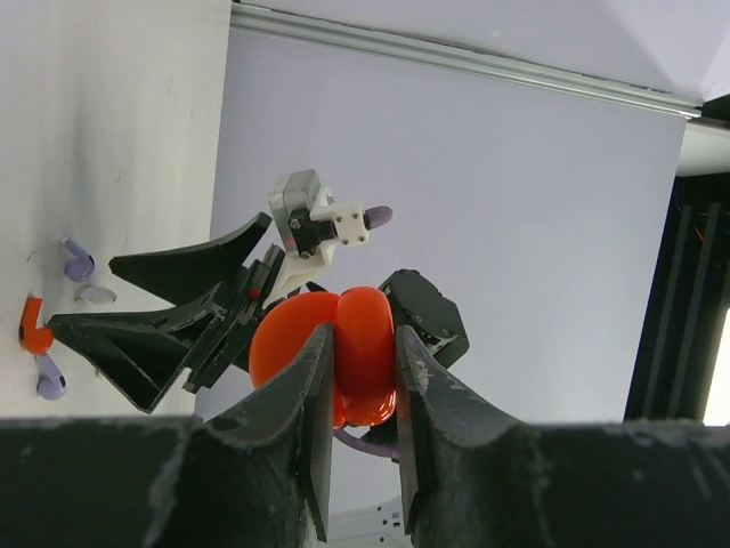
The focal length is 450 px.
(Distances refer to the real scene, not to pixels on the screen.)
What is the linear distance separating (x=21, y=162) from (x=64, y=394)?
5.42 inches

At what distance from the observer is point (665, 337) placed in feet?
6.59

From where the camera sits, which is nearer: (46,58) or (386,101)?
(46,58)

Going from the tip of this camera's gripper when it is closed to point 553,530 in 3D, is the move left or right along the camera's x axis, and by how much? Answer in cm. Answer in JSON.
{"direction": "right", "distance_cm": 1.7}

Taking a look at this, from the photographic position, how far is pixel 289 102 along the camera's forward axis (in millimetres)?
795

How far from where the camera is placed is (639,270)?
3.082 feet

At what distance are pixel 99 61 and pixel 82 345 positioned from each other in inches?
7.36

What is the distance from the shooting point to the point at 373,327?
14.0cm

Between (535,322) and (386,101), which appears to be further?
(535,322)

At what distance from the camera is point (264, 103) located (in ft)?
2.59

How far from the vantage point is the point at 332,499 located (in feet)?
2.78

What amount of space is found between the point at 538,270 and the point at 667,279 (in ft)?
5.14

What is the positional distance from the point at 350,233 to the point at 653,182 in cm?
92.4

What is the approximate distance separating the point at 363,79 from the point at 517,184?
357 mm

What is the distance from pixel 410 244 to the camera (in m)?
0.86

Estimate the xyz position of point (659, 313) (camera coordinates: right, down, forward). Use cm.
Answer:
(134.1, 18.8, 205.5)

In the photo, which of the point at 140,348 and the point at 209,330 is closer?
the point at 209,330

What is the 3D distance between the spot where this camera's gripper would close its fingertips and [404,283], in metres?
0.13

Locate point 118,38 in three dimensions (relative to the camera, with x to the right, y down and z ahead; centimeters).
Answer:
(-18.3, -16.9, 31.7)

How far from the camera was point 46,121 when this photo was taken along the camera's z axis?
24.1cm

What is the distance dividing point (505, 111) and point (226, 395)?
2.509 feet

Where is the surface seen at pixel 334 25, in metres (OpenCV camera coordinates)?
(-0.066, -0.433, 0.773)

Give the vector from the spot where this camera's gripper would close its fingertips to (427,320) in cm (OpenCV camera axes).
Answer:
(3.5, 0.9, 11.7)

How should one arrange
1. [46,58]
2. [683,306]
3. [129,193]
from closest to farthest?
1. [46,58]
2. [129,193]
3. [683,306]

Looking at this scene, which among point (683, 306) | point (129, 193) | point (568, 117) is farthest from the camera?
point (683, 306)

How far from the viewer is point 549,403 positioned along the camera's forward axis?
94.4 centimetres

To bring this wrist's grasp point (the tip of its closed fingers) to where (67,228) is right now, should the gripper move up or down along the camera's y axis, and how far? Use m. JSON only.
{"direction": "up", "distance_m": 0.047}
